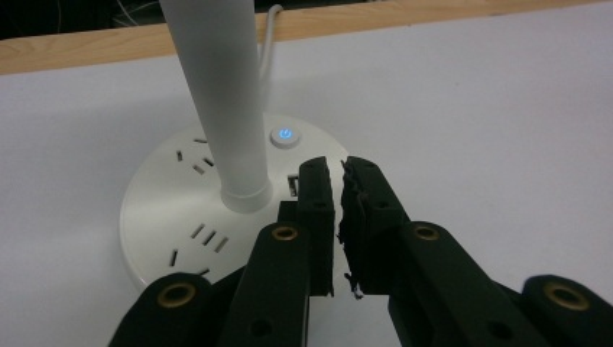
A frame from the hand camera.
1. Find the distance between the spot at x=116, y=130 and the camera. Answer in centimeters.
21.2 cm
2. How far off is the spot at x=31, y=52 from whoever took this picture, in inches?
11.6 in
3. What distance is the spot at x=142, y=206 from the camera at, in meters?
0.142 m
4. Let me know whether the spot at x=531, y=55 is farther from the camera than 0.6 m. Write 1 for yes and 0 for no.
0
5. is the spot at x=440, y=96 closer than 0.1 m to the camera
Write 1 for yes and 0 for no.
0
